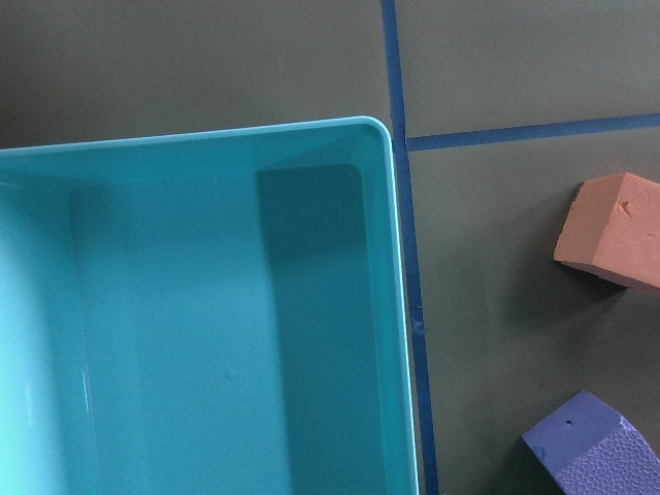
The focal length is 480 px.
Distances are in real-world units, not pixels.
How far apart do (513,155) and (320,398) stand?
9.15 inches

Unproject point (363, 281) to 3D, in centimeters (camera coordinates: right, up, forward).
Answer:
(2.5, -2.3, 35.9)

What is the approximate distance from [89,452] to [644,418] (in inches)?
16.73

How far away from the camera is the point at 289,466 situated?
368mm

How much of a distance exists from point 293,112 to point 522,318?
0.230 m

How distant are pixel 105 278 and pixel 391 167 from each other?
0.779ft

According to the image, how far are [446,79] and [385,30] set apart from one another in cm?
5.7

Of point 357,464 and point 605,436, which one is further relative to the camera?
point 357,464

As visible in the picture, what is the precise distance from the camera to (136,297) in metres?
0.362

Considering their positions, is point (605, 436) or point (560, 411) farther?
point (560, 411)

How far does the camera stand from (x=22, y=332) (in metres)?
0.321

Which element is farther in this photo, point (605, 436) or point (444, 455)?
point (444, 455)

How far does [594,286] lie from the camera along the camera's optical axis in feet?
1.177

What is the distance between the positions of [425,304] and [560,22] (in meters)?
0.230

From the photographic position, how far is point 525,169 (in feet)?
1.165

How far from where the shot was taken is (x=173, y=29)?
35.3cm

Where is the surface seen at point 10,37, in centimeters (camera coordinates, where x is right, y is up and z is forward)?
(-23.8, 15.9, 35.5)

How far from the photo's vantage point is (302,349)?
36.3cm

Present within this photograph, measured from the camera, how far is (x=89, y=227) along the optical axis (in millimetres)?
360

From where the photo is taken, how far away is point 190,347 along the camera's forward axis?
36.3 centimetres

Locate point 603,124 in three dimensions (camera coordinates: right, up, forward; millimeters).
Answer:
(201, 93, 353)
